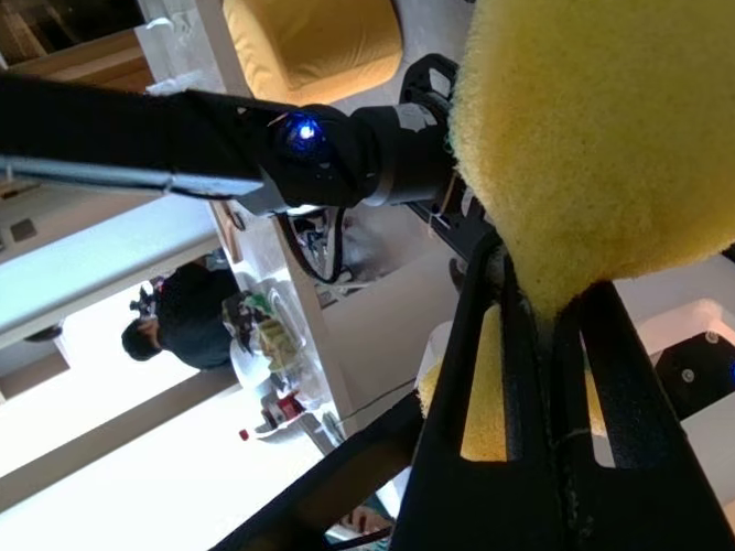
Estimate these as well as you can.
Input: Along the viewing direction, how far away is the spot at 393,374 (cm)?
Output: Approx. 177.5 cm.
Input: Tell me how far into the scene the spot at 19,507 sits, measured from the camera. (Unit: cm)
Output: Approx. 375.8 cm.
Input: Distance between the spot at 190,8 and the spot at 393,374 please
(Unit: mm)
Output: Approx. 948 mm.
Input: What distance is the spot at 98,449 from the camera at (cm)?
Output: Approx. 395.1 cm.
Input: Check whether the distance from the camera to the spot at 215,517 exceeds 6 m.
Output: Nope.
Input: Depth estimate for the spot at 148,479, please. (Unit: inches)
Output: Approx. 150.9 in.
